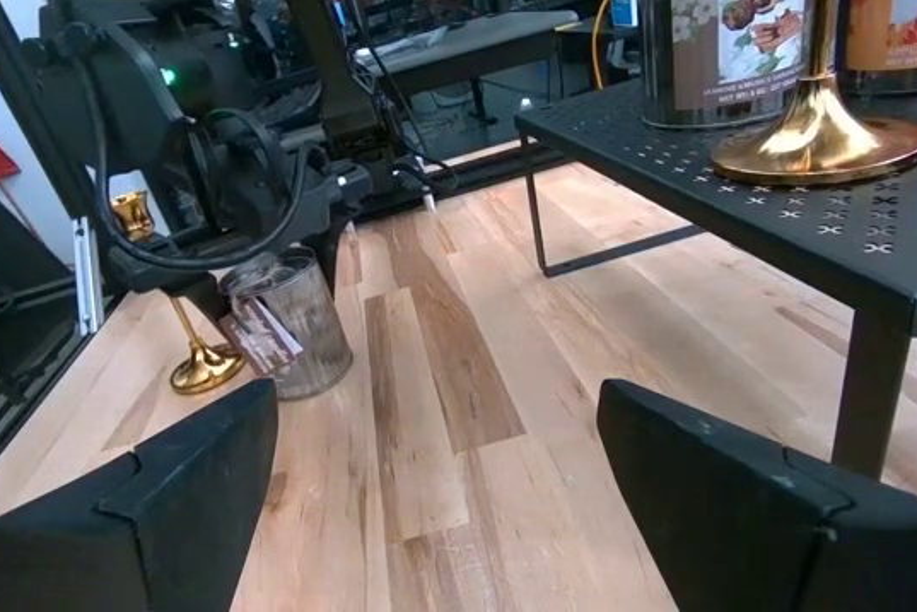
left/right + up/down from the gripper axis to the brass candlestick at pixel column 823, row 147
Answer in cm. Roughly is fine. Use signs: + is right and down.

(14, -4)

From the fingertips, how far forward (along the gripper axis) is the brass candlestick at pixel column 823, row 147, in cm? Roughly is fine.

11

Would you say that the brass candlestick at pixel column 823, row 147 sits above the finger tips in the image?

yes

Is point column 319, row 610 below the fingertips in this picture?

yes

